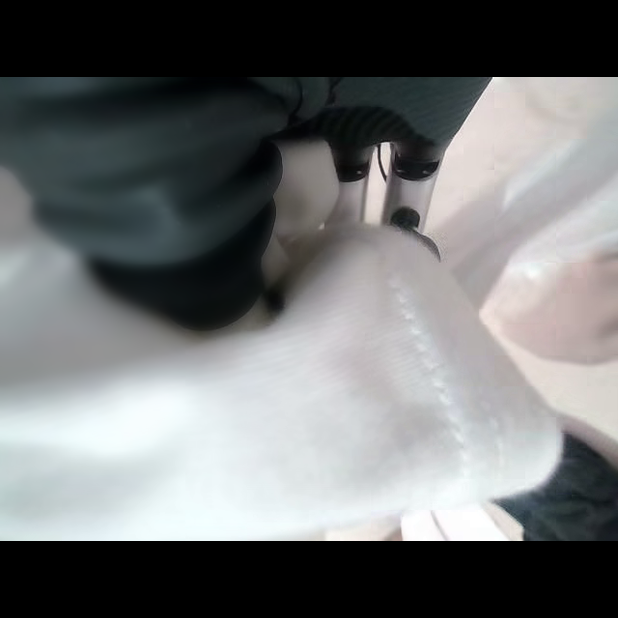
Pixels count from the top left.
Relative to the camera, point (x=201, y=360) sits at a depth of 2.6in.
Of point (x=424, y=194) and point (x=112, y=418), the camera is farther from point (x=424, y=194).
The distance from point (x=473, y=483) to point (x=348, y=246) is 2.4in.
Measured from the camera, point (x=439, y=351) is 2.7in away.
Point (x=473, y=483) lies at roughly 2.7in from the camera.
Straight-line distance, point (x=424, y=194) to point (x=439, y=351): 2.9in.
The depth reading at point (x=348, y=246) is 3.0in.
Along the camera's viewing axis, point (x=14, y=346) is 2.4in out.
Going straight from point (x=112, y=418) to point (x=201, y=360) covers 0.8in.
